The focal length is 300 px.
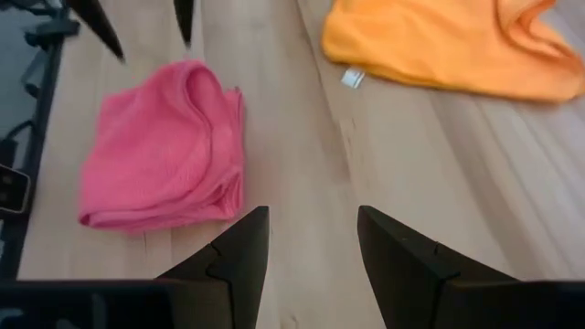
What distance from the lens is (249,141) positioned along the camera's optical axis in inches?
12.99

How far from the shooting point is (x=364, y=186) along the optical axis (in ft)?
0.983

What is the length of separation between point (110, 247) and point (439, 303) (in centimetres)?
31.3

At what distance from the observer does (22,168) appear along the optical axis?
0.327 m

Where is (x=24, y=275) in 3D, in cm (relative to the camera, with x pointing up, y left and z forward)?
(-10.5, 25.6, 28.2)

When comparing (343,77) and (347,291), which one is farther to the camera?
(343,77)

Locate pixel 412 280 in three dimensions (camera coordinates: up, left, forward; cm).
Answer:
(-2.7, -2.9, 7.0)

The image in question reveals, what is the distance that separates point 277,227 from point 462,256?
0.228 m

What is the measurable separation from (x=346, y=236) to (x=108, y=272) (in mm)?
229

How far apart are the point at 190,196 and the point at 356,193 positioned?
15.9 centimetres

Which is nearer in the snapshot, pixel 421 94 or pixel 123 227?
pixel 123 227

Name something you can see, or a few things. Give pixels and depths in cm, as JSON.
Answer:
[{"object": "pink towel", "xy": [164, 145], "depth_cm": 28.3}, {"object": "orange towel", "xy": [439, 46], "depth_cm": 35.8}]

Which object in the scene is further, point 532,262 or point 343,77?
point 343,77

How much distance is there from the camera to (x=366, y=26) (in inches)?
14.46

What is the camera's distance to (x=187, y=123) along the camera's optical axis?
28.9cm

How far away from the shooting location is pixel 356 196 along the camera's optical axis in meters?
0.296

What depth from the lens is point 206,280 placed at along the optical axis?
5.6 centimetres

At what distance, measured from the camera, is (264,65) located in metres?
0.376
